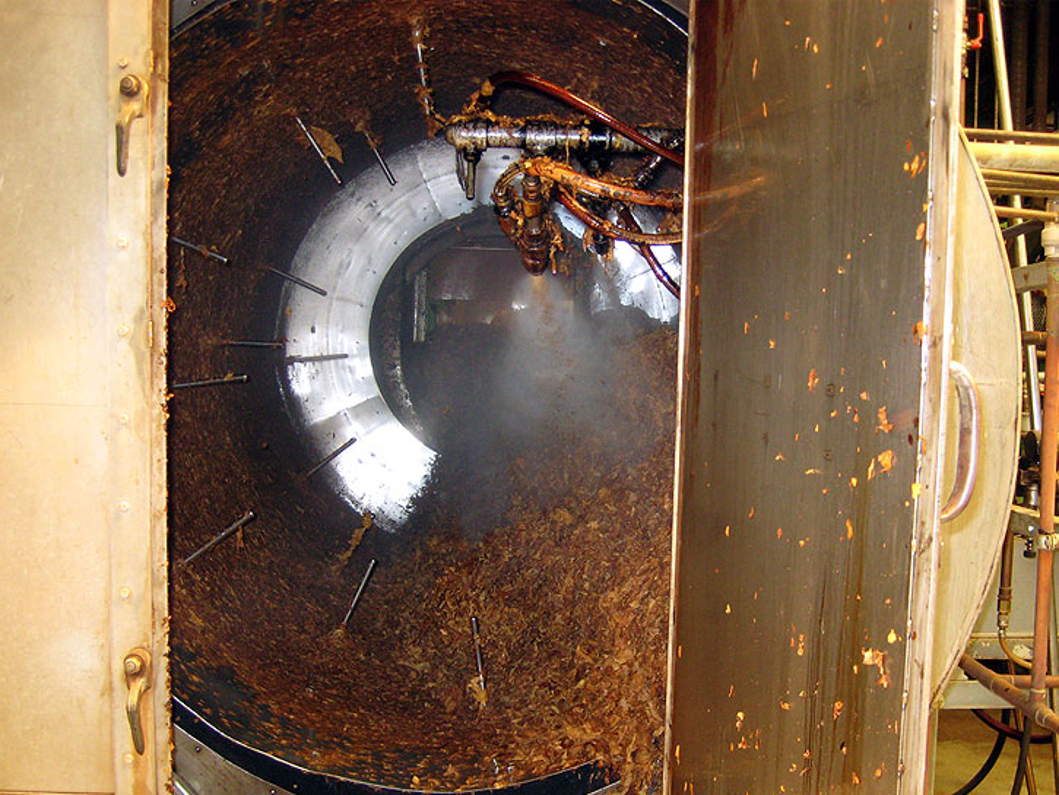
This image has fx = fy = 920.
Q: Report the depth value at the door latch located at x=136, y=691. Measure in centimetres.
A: 158.4 cm.
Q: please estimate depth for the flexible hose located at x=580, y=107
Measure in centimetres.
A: 188.0 cm.
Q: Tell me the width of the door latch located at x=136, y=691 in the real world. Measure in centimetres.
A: 3.6 cm.
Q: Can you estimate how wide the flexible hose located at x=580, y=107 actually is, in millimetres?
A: 23 mm.
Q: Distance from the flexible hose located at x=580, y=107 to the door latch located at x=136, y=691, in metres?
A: 1.386 m.
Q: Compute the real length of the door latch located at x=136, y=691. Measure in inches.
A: 7.0 in.
